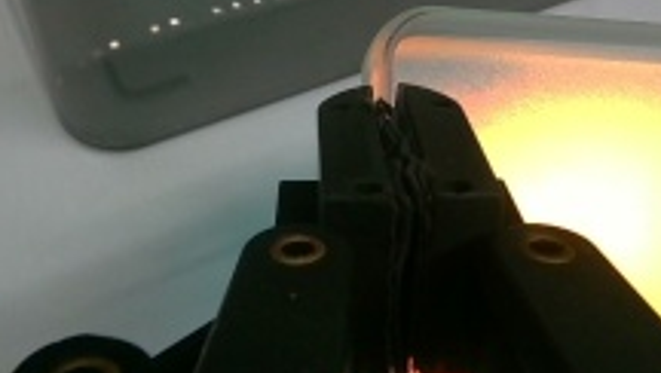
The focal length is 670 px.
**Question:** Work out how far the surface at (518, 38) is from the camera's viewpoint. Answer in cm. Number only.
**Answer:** 10.9

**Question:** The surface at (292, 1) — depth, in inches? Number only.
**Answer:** 7.0

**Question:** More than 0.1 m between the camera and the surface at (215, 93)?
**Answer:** yes

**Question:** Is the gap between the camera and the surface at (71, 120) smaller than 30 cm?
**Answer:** yes

